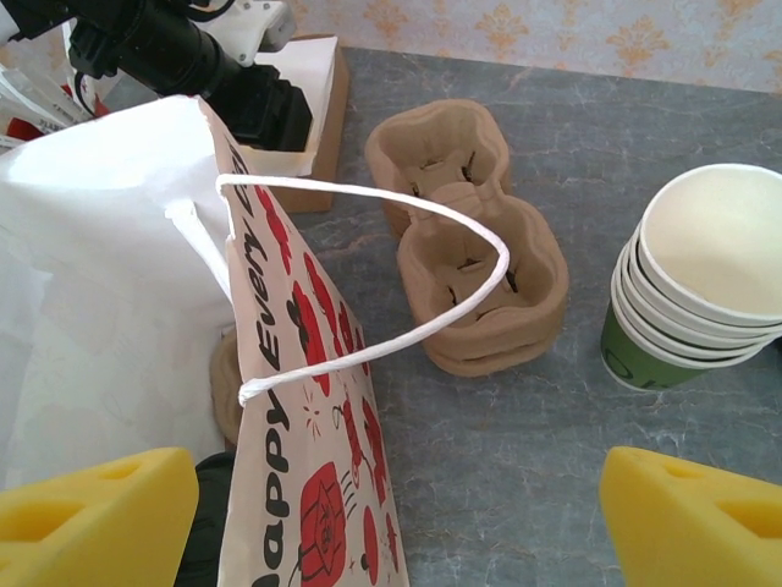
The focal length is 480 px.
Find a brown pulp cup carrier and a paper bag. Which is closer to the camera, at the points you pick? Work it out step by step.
Brown pulp cup carrier: at (441, 143), depth ≈ 41.0 cm
Paper bag: at (313, 522), depth ≈ 17.0 cm
Depths: 17.0 < 41.0
Closer to the camera: paper bag
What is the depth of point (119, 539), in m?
0.069
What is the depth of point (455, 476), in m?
0.362
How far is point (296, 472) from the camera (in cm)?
16.2
